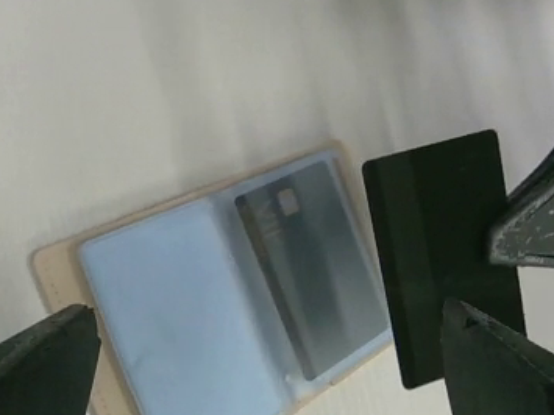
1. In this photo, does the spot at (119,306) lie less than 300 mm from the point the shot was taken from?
Yes.
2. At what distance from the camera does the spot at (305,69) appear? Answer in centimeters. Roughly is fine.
30 cm, roughly.
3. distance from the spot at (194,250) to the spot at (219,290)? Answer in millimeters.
approx 19 mm
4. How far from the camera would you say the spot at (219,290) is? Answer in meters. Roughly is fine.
Roughly 0.24 m from the viewpoint.
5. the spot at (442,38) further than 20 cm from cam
Yes.
